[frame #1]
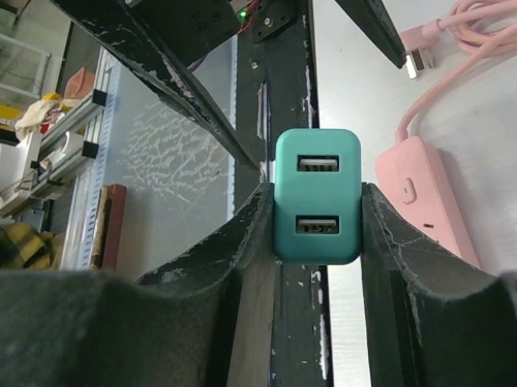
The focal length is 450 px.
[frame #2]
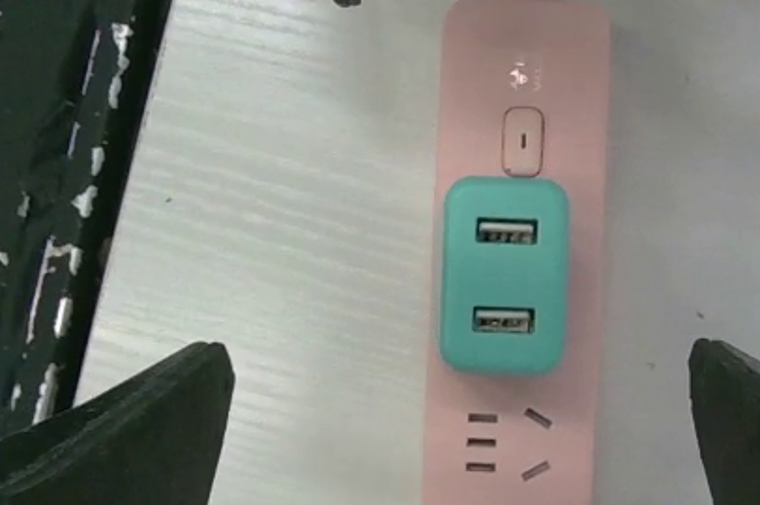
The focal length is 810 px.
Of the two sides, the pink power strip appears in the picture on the right.
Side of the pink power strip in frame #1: right.
